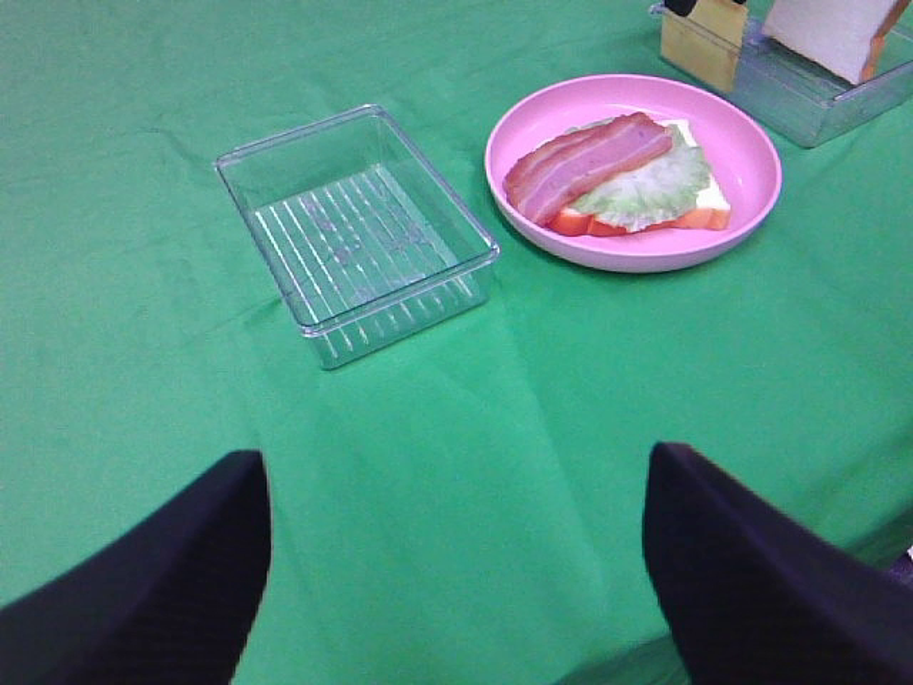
| true distance the bacon at x=578, y=160 to the plate at x=743, y=157 | 13.0 cm |
| the bacon at x=578, y=160 distance from lens | 51.1 cm |
| longest side of the sandwich at x=625, y=174 | 14.8 cm |
| measured depth of the sandwich at x=625, y=174 | 50.7 cm |
